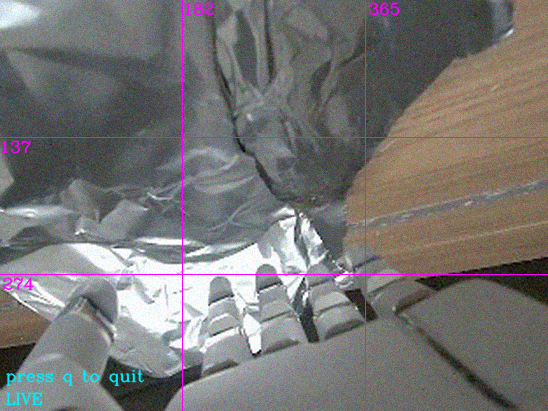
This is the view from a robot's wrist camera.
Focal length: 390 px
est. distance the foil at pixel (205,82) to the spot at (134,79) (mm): 19
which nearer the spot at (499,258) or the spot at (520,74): spot at (520,74)
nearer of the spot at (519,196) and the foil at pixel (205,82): foil at pixel (205,82)
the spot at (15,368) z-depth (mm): 684
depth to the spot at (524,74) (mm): 155
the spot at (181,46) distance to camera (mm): 96
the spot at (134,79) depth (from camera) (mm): 100
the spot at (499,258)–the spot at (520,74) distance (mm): 358
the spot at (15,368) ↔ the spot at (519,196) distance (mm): 835
